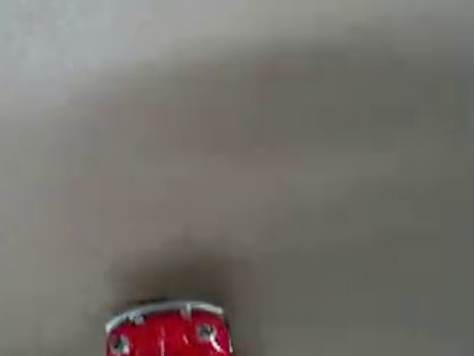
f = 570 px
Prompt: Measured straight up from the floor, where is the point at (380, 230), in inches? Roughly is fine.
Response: 0 inches

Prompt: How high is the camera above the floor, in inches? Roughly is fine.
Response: 7 inches

